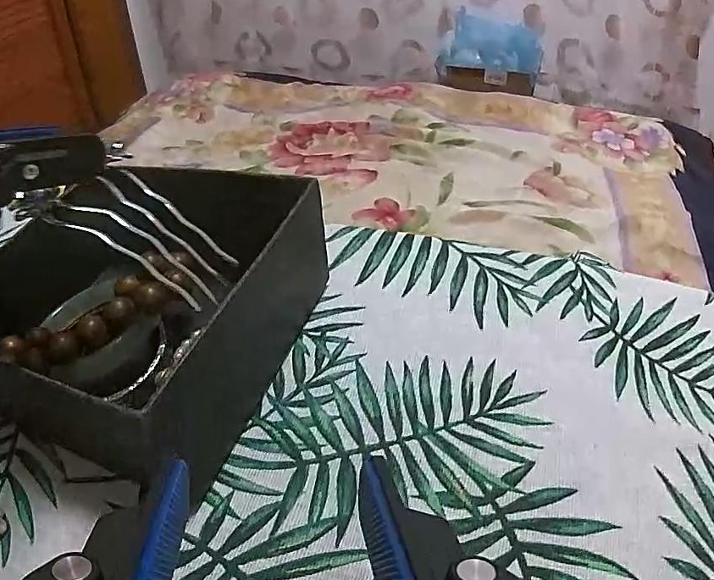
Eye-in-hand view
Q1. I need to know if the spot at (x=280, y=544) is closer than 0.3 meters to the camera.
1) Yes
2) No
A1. 1)

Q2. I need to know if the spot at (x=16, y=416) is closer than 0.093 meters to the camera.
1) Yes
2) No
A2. 2)

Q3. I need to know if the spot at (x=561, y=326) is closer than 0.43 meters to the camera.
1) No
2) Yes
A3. 2)

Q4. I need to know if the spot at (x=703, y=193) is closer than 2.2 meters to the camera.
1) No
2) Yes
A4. 2)

